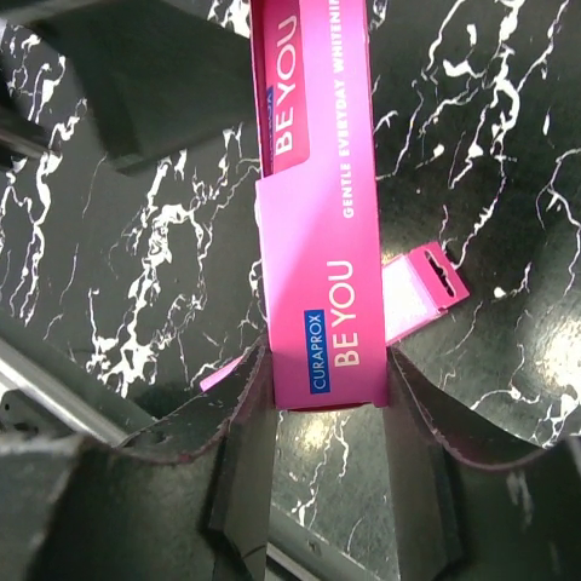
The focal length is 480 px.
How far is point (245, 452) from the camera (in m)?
0.082
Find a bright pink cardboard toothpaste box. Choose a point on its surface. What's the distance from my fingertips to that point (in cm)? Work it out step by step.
Where the fingertips would meet: at (333, 357), depth ≈ 14.9 cm
Bright pink cardboard toothpaste box: at (318, 235), depth ≈ 12.4 cm
Forward = object depth - fingertip depth = 12.4 - 14.9 = -2.5 cm
Right of the fingertips ≈ -0.3 cm
Down from the fingertips ≈ -3.5 cm
Distance = sqrt(forward^2 + right^2 + down^2) = sqrt((-2.5)^2 + (-0.3)^2 + (-3.5)^2) = 4.3 cm
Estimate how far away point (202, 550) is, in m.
0.063
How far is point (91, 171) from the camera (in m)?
0.383
